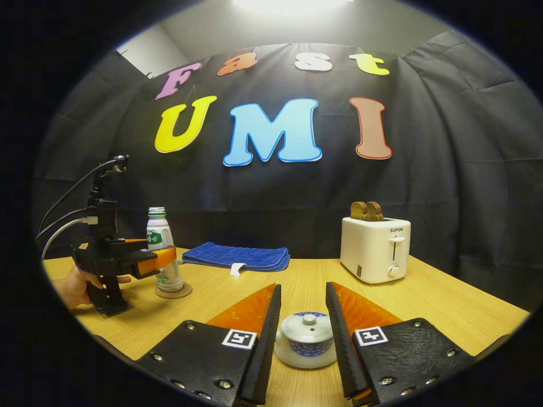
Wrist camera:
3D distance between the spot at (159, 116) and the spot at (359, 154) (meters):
0.967
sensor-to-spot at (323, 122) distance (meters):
0.587
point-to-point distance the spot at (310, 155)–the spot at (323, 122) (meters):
0.162
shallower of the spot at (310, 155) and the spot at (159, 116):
spot at (310, 155)
